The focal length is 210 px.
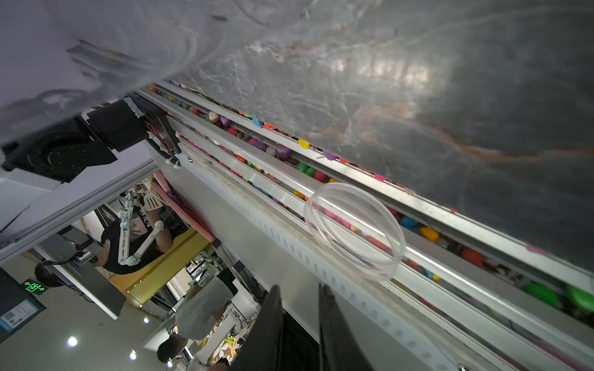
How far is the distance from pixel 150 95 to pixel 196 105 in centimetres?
12.4

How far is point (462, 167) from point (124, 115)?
0.417 m

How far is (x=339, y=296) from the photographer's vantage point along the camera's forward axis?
22.0cm

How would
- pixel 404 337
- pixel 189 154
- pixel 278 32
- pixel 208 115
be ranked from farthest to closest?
pixel 189 154 → pixel 208 115 → pixel 404 337 → pixel 278 32

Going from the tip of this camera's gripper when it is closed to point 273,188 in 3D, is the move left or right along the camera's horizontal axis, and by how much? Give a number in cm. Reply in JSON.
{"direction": "left", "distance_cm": 2.3}

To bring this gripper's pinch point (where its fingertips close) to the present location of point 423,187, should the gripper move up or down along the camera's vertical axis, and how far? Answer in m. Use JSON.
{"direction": "up", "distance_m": 0.048}

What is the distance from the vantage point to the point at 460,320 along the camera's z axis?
0.390ft

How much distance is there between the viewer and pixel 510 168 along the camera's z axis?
0.200ft

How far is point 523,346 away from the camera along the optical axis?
0.325 ft

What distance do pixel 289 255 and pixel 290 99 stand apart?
0.201 m

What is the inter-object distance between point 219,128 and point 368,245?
6.67 inches

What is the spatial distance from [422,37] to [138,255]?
162.0cm

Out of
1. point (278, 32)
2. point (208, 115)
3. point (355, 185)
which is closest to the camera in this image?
point (278, 32)

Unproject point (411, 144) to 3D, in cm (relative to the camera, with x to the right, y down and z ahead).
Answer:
(4.1, -1.2, 7.6)

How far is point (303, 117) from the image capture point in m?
0.105

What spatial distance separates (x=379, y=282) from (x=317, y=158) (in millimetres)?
94

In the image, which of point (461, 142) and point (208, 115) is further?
point (208, 115)

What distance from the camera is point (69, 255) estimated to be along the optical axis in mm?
669

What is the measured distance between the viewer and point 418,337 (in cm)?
15.7

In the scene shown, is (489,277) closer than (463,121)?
No

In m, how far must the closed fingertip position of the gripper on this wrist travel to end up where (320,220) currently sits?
0.068

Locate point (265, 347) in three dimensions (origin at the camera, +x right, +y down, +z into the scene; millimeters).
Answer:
(-10, 48, 64)

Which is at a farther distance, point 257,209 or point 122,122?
point 122,122

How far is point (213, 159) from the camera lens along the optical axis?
257mm

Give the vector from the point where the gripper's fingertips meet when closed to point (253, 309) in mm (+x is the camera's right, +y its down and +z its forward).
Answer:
(-178, 421, 722)

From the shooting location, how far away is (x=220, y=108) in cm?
20.0

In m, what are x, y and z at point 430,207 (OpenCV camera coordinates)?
(0.062, 0.012, 0.099)
